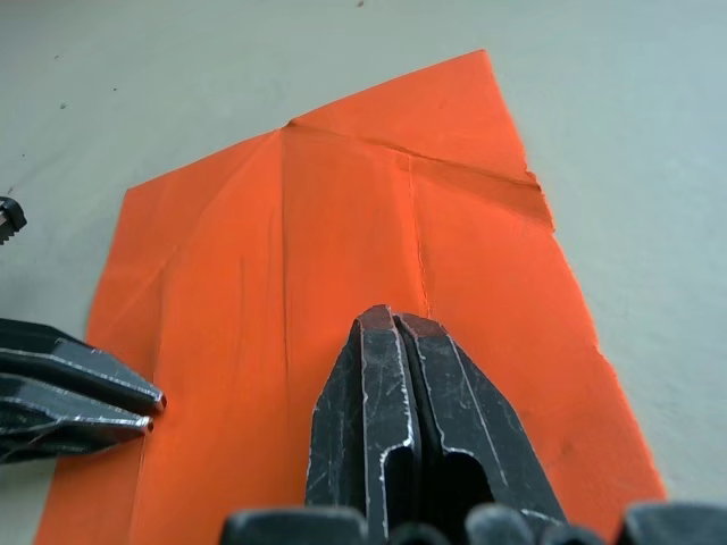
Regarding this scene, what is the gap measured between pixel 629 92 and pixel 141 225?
172mm

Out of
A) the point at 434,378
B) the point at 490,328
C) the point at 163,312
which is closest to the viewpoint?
the point at 434,378

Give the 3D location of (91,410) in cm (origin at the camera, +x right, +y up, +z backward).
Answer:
(-6.7, -3.5, -10.8)

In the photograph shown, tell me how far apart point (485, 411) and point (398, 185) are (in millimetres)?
78

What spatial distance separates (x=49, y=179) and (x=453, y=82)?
20.0 cm

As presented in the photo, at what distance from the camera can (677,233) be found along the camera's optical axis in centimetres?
10.3

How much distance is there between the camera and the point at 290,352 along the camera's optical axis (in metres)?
0.11

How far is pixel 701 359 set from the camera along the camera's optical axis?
0.09 metres

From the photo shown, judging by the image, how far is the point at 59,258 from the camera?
0.595ft

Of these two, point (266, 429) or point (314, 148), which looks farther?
point (314, 148)

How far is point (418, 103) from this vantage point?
0.496 feet

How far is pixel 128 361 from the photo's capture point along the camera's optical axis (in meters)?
0.13

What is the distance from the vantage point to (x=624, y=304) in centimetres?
9.8

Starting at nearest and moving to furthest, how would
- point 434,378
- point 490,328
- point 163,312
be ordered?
point 434,378
point 490,328
point 163,312

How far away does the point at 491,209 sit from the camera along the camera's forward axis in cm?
11.8

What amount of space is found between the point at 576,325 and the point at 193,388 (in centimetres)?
9.8

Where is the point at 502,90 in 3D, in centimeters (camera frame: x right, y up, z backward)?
(4.4, 5.7, -14.1)

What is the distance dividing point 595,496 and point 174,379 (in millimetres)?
106

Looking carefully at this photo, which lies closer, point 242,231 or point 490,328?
point 490,328

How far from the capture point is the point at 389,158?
13.7cm

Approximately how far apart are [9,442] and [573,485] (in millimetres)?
124

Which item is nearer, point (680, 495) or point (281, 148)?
point (680, 495)

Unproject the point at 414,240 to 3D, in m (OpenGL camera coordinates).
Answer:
(0.013, 0.008, -0.118)
